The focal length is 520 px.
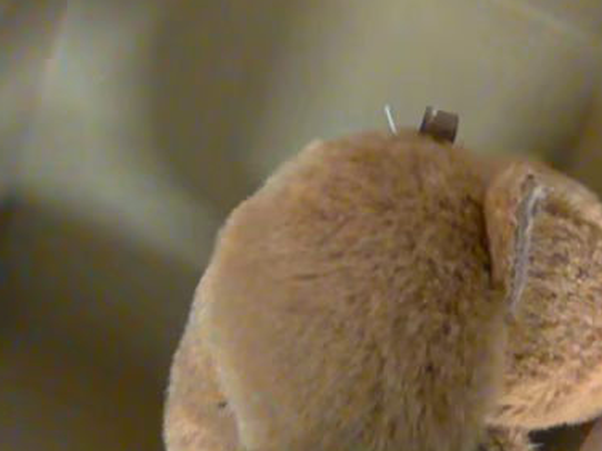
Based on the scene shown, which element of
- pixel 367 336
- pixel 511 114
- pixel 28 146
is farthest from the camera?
pixel 28 146

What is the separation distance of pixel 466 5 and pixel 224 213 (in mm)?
114

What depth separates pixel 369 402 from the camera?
6.9cm

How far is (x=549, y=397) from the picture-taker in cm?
8.1

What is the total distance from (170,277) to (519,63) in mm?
151

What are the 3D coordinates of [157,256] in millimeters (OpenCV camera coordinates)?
(-53, 12, 207)

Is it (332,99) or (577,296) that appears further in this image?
(332,99)

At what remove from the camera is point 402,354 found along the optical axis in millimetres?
71

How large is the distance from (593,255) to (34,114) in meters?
0.194

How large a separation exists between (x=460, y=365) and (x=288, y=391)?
2.5cm

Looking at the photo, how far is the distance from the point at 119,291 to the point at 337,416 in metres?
0.160

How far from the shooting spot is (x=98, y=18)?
19.6 cm

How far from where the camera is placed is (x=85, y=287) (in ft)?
0.697

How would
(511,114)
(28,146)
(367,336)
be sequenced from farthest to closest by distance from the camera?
(28,146)
(511,114)
(367,336)

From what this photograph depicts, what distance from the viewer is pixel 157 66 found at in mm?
195

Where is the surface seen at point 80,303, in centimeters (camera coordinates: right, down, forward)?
(-8.4, 3.0, 21.4)

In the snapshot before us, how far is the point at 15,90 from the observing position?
0.188 metres

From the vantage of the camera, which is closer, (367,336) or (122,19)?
(367,336)

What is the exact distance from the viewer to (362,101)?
7.30 inches

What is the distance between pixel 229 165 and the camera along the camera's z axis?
19.7cm

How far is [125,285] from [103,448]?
61 millimetres

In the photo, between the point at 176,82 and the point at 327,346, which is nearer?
the point at 327,346

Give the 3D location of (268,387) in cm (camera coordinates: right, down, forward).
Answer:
(-0.4, 2.3, 7.3)
